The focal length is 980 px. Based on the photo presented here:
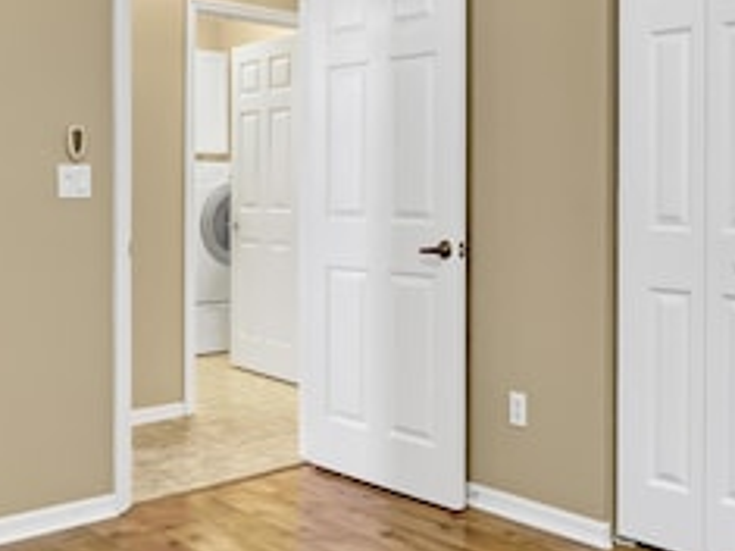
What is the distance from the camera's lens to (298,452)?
169 inches

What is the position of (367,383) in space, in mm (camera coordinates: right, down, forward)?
(4, 405, 3825)

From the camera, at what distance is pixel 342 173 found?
3871mm

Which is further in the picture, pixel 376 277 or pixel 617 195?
pixel 376 277

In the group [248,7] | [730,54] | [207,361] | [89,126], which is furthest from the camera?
[207,361]

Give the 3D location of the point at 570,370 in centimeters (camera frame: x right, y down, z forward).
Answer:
(69, 31, 330)

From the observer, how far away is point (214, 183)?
6387mm

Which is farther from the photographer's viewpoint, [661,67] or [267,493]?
[267,493]

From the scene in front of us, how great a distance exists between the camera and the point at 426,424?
11.9 ft

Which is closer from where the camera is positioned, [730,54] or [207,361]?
[730,54]

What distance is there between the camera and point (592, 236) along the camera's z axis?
3.19 meters

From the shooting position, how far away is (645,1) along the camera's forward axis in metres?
3.00

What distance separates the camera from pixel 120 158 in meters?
3.42

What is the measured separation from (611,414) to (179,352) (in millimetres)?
2464

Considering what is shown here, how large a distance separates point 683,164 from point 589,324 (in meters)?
0.61

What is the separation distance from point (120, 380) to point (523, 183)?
158 centimetres

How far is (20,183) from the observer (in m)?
3.24

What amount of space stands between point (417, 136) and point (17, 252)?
1.44 meters

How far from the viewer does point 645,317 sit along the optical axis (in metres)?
3.11

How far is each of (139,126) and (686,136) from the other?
9.10 ft

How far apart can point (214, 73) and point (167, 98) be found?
4.89 feet

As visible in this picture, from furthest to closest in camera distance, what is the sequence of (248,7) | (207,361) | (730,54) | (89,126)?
(207,361), (248,7), (89,126), (730,54)

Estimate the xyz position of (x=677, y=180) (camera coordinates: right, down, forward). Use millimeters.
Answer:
(960, -301, 2980)
